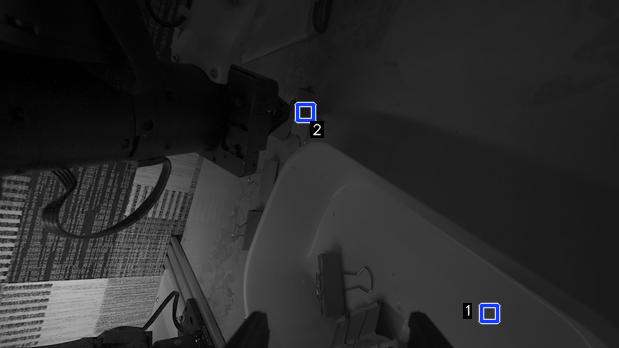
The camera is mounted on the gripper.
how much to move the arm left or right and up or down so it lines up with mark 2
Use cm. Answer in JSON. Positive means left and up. {"left_cm": 3.9, "up_cm": 2.4}
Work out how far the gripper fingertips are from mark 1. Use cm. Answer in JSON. {"result_cm": 11.6}
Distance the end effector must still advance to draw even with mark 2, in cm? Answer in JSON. {"result_cm": 23.5}
